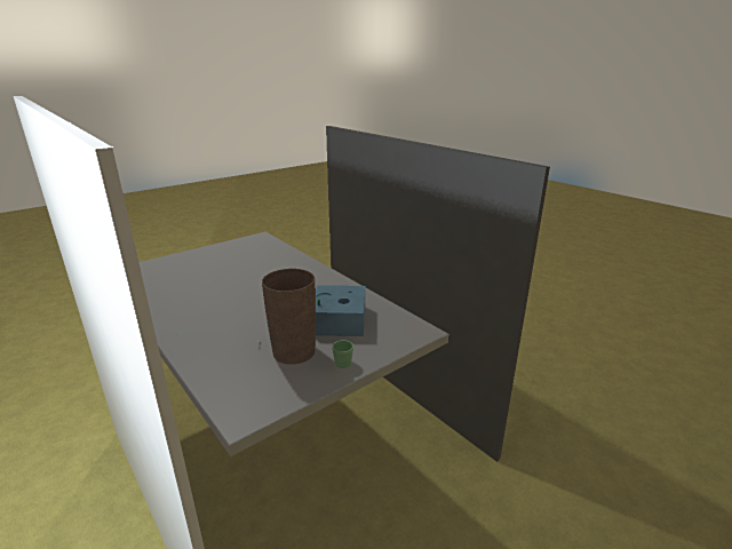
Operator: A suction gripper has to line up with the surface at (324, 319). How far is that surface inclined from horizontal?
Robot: 90°
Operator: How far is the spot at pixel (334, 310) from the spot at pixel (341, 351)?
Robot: 0.123 m
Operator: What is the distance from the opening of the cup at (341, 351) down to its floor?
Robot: 0.045 m
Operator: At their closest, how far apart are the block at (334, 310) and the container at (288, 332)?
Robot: 0.024 m
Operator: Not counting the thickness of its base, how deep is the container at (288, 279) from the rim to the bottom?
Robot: 0.192 m
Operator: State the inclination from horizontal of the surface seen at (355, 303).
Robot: 1°
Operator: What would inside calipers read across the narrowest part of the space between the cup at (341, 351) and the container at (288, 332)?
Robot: 0.052 m
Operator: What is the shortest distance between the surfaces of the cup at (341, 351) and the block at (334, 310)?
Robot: 0.093 m
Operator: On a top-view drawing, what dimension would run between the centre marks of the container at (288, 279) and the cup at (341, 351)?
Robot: 0.131 m
